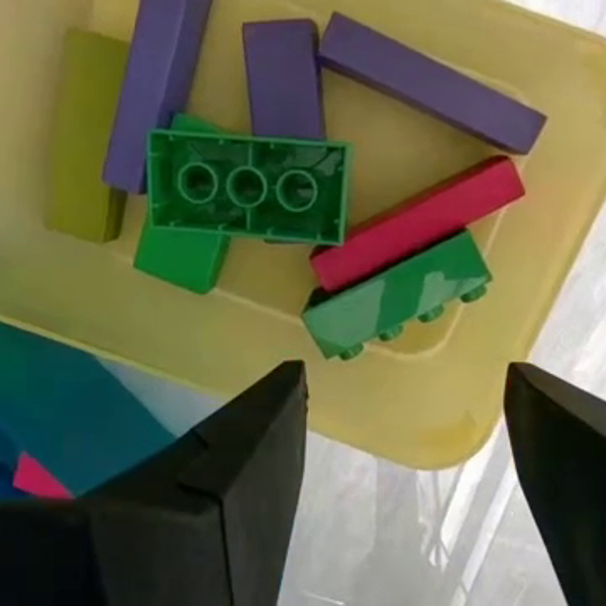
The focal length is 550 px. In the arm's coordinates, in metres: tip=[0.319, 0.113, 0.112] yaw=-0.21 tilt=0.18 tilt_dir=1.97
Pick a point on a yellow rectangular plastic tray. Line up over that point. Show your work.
Yellow rectangular plastic tray: at (571, 76)
Where the gripper would land: (409, 309)
Offset right in the picture ~ 0.054 m
Offset up in the picture ~ 0.080 m
Picture right, in the arm's axes = (cos(yaw), sin(yaw)) = (cos(-0.21), sin(-0.21)) = (0.978, -0.208)
Picture up, in the arm's axes = (-sin(yaw), cos(yaw)) = (0.208, 0.978)
Move = offset right * picture right + offset up * picture up = 0.054 * (0.978, -0.208) + 0.080 * (0.208, 0.978) = (0.069, 0.067) m
New position = tip + move = (0.319, 0.113) + (0.069, 0.067) = (0.388, 0.180) m
Distance to move = sqrt(0.069**2 + 0.067**2) = 0.096 m
Lined up already (within 0.02 m)? 0.096 >= 0.02, so no
